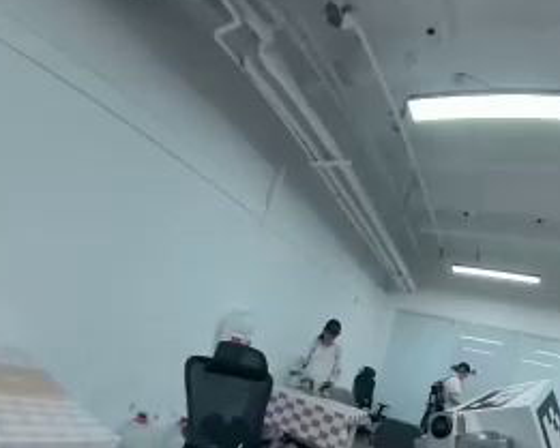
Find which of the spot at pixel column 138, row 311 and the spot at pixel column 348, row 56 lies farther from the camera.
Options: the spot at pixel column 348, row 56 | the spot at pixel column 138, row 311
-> the spot at pixel column 348, row 56
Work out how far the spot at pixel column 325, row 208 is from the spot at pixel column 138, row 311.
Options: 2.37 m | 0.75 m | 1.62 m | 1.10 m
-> 2.37 m
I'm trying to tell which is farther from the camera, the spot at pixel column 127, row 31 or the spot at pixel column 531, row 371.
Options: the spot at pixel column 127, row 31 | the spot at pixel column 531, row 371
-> the spot at pixel column 531, row 371
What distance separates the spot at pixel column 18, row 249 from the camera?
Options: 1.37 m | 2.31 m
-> 1.37 m
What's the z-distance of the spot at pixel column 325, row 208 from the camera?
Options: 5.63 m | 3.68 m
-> 3.68 m
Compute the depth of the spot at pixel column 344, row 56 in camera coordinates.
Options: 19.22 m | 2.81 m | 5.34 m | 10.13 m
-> 2.81 m
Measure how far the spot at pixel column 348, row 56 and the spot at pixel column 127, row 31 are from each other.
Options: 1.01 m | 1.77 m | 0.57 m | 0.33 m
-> 1.77 m
